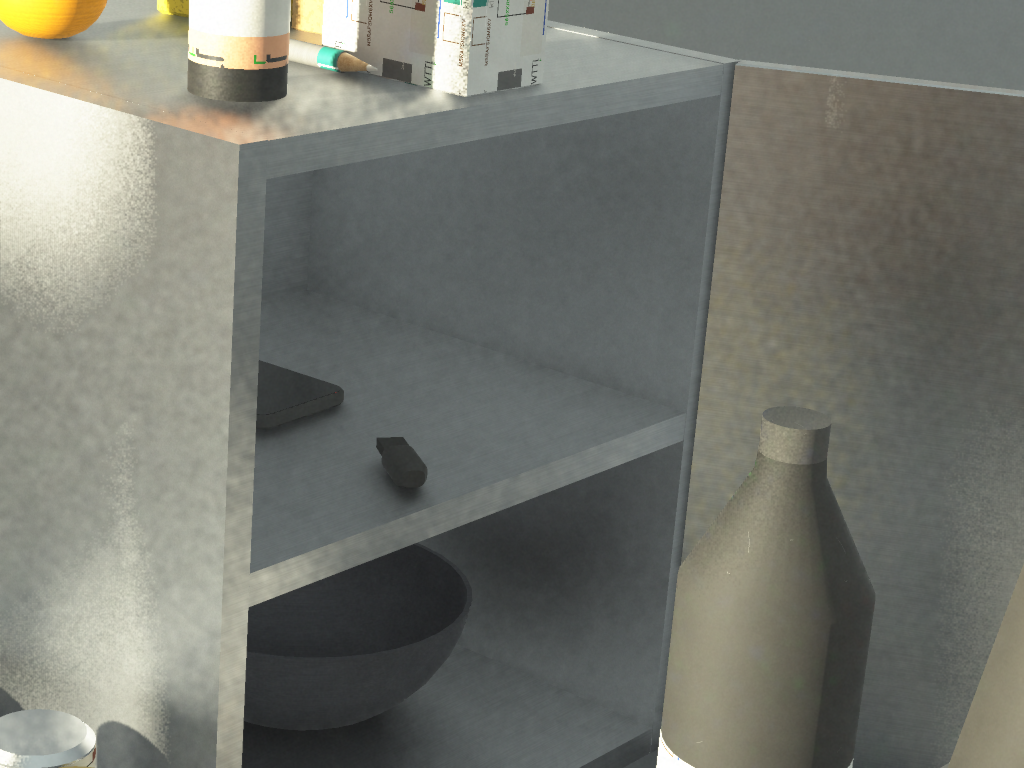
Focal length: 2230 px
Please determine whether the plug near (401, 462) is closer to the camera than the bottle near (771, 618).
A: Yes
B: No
B
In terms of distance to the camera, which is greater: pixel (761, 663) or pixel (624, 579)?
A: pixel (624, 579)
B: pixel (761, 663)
A
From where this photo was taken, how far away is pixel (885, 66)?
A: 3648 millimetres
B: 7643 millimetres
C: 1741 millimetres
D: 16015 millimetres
A
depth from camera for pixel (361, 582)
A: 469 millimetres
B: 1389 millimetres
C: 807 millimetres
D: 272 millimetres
B
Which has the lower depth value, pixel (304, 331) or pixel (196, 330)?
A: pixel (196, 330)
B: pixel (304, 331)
A
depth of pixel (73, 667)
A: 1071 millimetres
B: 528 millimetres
A
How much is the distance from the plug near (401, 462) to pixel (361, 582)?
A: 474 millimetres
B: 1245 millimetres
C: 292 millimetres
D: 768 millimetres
C
